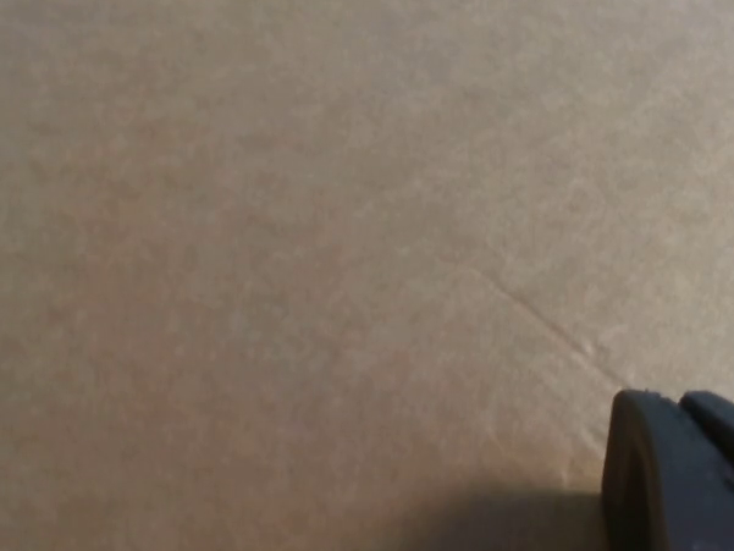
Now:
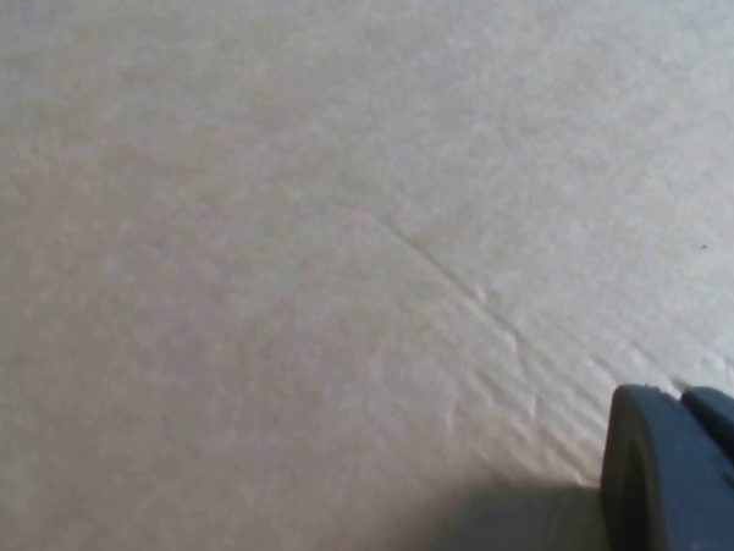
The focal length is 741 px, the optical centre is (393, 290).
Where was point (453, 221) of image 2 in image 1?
[557, 276]
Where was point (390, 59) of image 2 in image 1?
[487, 118]
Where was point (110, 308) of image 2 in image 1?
[238, 363]
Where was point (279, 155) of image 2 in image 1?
[386, 214]
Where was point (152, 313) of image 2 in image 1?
[275, 368]
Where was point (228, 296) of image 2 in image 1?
[346, 351]
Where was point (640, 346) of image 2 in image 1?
out of view
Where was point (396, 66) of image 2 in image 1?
[493, 125]
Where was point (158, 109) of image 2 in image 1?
[273, 173]
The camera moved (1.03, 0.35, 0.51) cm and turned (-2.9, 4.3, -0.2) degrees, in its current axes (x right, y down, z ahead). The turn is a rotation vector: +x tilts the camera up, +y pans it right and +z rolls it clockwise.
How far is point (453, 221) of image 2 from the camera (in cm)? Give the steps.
Match in image 1: (557, 276)
Lens distortion: small
Corrected for the turn = (557, 276) rotated by (2.9, -4.3, 0.2) degrees = (500, 239)
Shift in x = 500 − 453 = 47 px
Pixels from centre = 500 − 393 = 107 px
Depth = (focal length × move right − pixels from centre × move ahead) / shift = (741 × 1.03 − 107 × 0.51) / 47 = (763.23 − 54.57) / 47 = 708.66 / 47 = 15.1 cm
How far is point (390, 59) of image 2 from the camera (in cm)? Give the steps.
Match in image 1: (487, 118)
Lens distortion: small
Corrected for the turn = (487, 118) rotated by (2.9, -4.3, 0.2) degrees = (432, 79)
Shift in x = 432 − 390 = 42 px
Pixels from centre = 432 − 393 = 39 px
Depth = (focal length × move right − pixels from centre × move ahead) / shift = (741 × 1.03 − 39 × 0.51) / 42 = (763.23 − 19.89) / 42 = 743.34 / 42 = 17.7 cm
